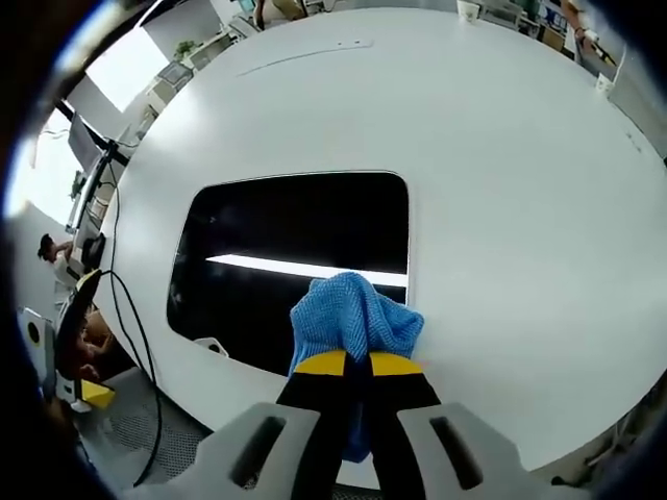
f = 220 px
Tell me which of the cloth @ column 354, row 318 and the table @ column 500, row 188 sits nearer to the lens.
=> Between the cloth @ column 354, row 318 and the table @ column 500, row 188, the one closer to the camera is the cloth.
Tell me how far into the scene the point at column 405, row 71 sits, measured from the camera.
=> The depth at the point at column 405, row 71 is 21.5 cm.
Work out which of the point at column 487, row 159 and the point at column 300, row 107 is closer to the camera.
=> For the point at column 487, row 159 versus the point at column 300, row 107, closer to the camera is the point at column 487, row 159.
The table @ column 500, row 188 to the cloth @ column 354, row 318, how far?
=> A string stretched from the table @ column 500, row 188 to the cloth @ column 354, row 318 would measure 15.6 cm.
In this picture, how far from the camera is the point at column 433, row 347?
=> Measured from the camera, the point at column 433, row 347 is 12.2 cm away.
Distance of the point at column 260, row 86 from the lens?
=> The distance between the camera and the point at column 260, row 86 comes out to 26.9 cm.
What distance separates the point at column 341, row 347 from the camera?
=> Looking through the camera, the point at column 341, row 347 is about 10.7 cm away.
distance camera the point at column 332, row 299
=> The depth at the point at column 332, row 299 is 11.4 cm.
